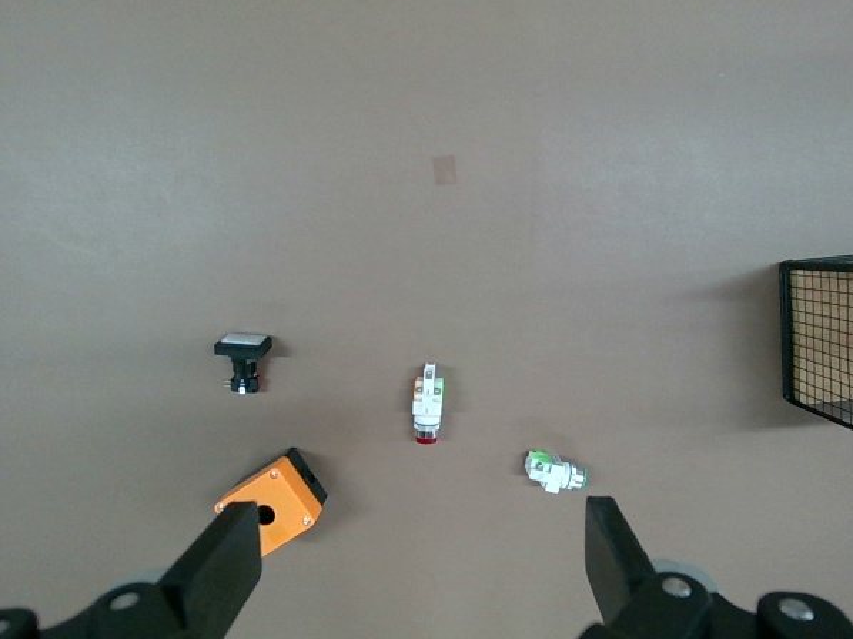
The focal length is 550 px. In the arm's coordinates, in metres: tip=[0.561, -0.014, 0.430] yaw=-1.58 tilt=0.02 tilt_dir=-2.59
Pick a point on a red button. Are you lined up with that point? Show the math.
Red button: at (428, 405)
Going straight down, the gripper lands at: (448, 318)
Error right in the picture ≈ -0.022 m
Error up in the picture ≈ -0.086 m
Picture right, in the arm's axes = (cos(yaw), sin(yaw)) = (cos(-1.58), sin(-1.58)) = (-0.009, -1.000)
Picture up, in the arm's axes = (-sin(yaw), cos(yaw)) = (1.000, -0.009)
Move = error right × picture right + error up × picture up = -0.022 × (-0.009, -1.000) + (-0.086) × (1.000, -0.009) = (-0.086, 0.023) m
New position = tip + move = (0.561, -0.014) + (-0.086, 0.023) = (0.475, 0.009) m
Length of the move = √((-0.086)² + 0.023²) = 0.089 m
Lined up (within 0.02 m)? 0.089 ≥ 0.02, so no
